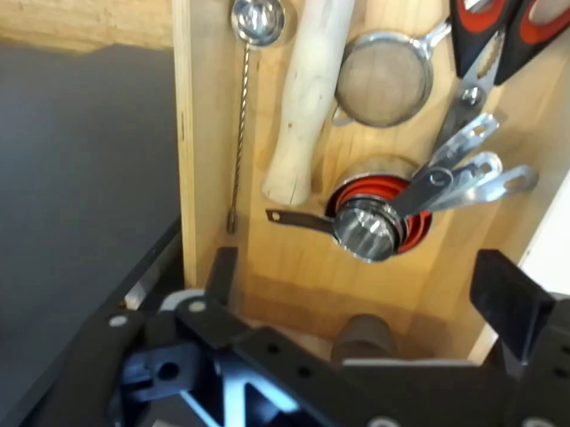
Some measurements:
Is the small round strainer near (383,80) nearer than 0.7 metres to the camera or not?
yes

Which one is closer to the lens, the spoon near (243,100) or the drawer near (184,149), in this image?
the drawer

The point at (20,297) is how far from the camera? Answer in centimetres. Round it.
34 centimetres

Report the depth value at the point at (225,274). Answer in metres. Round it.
0.13 metres

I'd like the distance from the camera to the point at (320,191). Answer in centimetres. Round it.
42 centimetres

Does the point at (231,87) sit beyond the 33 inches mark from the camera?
no

